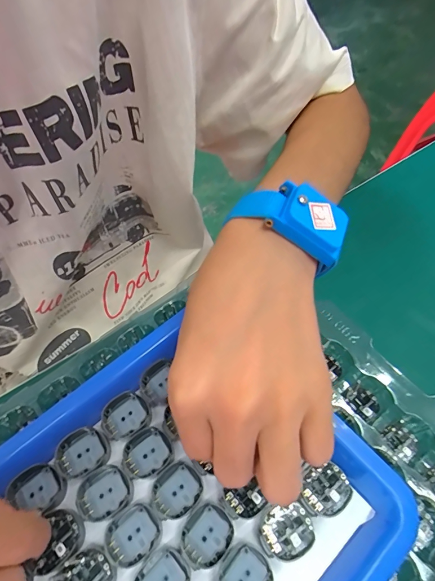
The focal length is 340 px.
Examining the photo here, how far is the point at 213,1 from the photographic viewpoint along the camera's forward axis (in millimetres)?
198

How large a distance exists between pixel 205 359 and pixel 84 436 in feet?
0.39

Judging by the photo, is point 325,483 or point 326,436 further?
point 325,483

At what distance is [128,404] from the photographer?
0.22 m

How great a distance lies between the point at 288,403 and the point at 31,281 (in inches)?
8.64

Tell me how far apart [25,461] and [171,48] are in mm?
255

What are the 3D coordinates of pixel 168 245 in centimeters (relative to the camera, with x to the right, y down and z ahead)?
(-5.2, -4.7, 36.3)

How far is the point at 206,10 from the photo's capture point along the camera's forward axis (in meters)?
0.20

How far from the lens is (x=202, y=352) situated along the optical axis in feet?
0.48

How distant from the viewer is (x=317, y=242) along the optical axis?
159 mm

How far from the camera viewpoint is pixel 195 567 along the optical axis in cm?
17.8

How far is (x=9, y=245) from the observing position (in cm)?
24.5

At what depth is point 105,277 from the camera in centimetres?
33.9

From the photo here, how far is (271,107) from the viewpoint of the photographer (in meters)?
0.25

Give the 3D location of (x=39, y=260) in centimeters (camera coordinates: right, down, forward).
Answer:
(-13.3, -2.3, 25.8)

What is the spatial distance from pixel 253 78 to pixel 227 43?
0.03 meters

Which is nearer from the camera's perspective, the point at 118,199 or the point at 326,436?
the point at 326,436

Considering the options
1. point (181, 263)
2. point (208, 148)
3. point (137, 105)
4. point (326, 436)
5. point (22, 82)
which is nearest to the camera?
point (326, 436)

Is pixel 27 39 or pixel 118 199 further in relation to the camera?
pixel 118 199

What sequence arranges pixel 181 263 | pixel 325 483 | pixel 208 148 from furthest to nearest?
pixel 181 263
pixel 208 148
pixel 325 483

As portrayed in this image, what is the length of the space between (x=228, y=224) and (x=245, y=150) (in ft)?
0.45

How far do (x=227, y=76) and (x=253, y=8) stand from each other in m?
0.04

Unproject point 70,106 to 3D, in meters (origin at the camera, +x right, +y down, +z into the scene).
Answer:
(-0.082, -0.103, 0.193)
